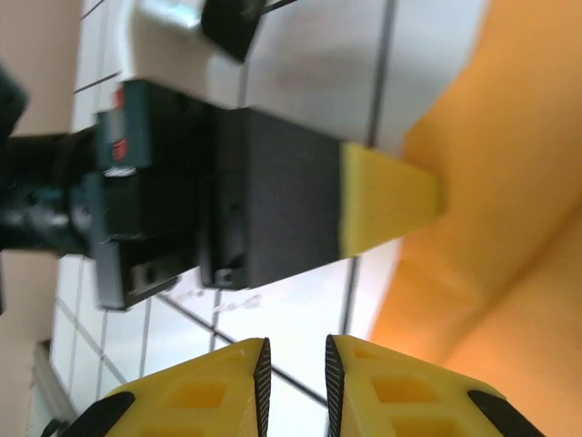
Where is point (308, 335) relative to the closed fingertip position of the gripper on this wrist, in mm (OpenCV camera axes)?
(7, 21, 84)

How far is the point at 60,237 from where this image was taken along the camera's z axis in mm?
138

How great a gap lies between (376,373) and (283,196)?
0.193 ft

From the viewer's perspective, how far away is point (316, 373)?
0.172 metres

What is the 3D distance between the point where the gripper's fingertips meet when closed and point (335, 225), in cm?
3.8

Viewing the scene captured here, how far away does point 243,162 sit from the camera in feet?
0.376

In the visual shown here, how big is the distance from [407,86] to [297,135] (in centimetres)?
6.6

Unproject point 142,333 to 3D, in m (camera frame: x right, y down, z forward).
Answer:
(-0.130, 0.098, 0.314)

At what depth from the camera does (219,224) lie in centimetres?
12.5

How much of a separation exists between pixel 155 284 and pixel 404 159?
0.103 metres

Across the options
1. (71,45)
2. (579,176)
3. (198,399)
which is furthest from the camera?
(71,45)

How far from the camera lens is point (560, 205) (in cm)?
10.7

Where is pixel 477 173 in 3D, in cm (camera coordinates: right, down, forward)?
(6.4, -1.7, 12.2)

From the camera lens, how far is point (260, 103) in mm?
211

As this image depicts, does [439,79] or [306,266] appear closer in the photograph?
[306,266]

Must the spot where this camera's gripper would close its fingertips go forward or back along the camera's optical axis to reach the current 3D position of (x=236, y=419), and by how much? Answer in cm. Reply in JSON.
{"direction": "back", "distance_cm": 3.6}

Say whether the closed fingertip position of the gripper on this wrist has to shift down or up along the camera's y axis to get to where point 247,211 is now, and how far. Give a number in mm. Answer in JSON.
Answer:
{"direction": "up", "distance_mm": 38}

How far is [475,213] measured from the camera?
0.122 metres

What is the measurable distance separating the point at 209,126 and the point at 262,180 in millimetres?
30

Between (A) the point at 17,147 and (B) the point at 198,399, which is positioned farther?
(A) the point at 17,147

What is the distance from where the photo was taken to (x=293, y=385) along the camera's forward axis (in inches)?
7.19

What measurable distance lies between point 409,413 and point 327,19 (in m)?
0.177

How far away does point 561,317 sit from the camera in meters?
0.106

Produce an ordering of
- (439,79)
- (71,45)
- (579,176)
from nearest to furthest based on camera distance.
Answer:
(579,176)
(439,79)
(71,45)

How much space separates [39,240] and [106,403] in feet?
0.362

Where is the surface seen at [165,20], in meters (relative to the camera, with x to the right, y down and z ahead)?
(-0.043, -0.069, 0.122)
